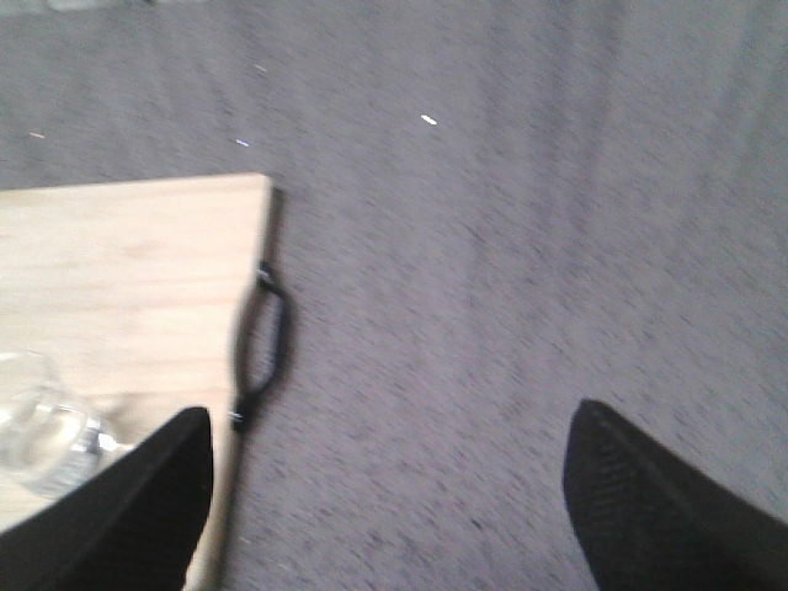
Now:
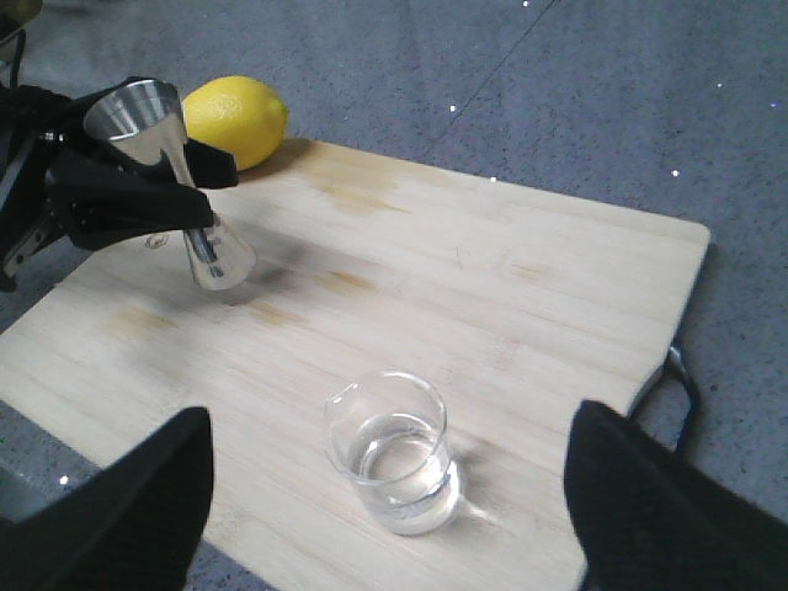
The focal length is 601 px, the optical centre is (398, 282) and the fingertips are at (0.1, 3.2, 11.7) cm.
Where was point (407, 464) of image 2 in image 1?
[57, 438]
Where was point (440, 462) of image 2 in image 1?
[85, 422]
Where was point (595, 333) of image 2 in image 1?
[199, 278]
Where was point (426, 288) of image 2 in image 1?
[45, 295]
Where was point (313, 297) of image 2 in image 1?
out of view
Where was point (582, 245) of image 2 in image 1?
[175, 215]
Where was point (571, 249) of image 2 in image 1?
[167, 221]
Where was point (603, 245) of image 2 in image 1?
[192, 210]
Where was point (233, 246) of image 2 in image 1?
out of view
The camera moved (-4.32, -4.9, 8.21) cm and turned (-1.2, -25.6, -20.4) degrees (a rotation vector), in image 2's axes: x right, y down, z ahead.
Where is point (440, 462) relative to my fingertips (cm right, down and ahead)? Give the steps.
Match in image 1: (85, 422)
Lens distortion: small
Corrected for the turn = (85, 422) rotated by (1.2, 25.6, 20.4) degrees = (351, 334)
Parallax in y = 334 − 462 = -128 px
Pixels from centre = 334 − 282 = 52 px
Depth = (focal length × move down − pixels from centre × move ahead) / parallax = (601 × (-4.9) − 52 × 8.21) / (-128) = (-2944.9 − 426.92) / (-128) = -3371.82 / (-128) = 26.3 cm
Right of the camera = (x − centre x) × depth / focal length = (440 − 398) × 26.3 / 601 = 1.8 cm
Down from the camera = (y − centre y) × depth / focal length = (462 − 282) × 26.3 / 601 = 7.9 cm
Offset = (right, down, depth) − fingertips = (1.8, 7.9, 26.3) − (0.1, 3.2, 11.7) = (1.7, 4.7, 14.6) cm
If I closed now, would that point be between the fingertips? no
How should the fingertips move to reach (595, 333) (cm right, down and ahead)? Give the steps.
Match in image 1: (199, 278)
Lens distortion: small
Corrected for the turn = (199, 278) rotated by (1.2, 25.6, 20.4) degrees = (485, 246)
Parallax in x = 485 − 595 = -110 px
Pixels from centre = 485 − 398 = 87 px
Depth = (focal length × move right − pixels from centre × move ahead) / parallax = (601 × (-4.32) − 87 × 8.21) / (-110) = (-2596.32 − 714.27) / (-110) = -3310.59 / (-110) = 30.1 cm
Right of the camera = (x − centre x) × depth / focal length = (595 − 398) × 30.1 / 601 = 9.9 cm
Down from the camera = (y − centre y) × depth / focal length = (333 − 282) × 30.1 / 601 = 2.6 cm
Offset = (right, down, depth) − fingertips = (9.9, 2.6, 30.1) − (0.1, 3.2, 11.7) = (9.8, -0.6, 18.4) cm
If I closed now, would that point be between the fingertips? no
